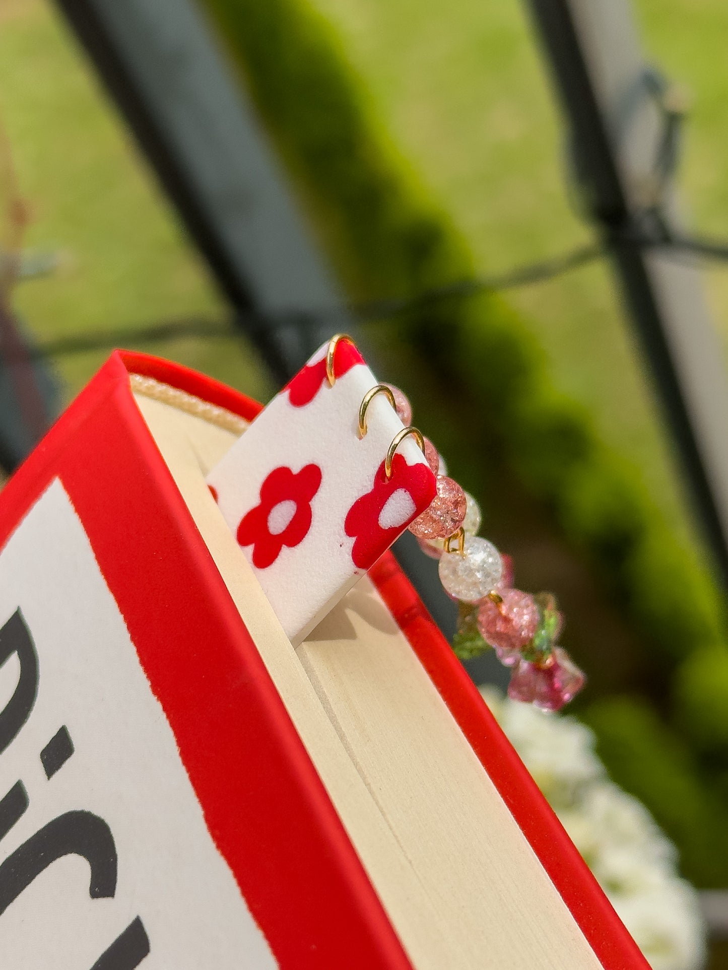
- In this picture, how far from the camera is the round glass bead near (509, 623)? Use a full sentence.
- The camera is separated from the round glass bead near (509, 623) by 15.2 centimeters.
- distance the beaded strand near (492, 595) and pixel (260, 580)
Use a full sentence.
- Taking depth into account, the beaded strand near (492, 595) and pixel (260, 580) are 3.2 centimeters apart.
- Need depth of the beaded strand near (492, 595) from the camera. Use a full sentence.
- The beaded strand near (492, 595) is at a depth of 15.2 centimeters.
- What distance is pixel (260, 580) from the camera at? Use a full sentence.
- By my estimate, pixel (260, 580) is 13.3 centimeters from the camera.
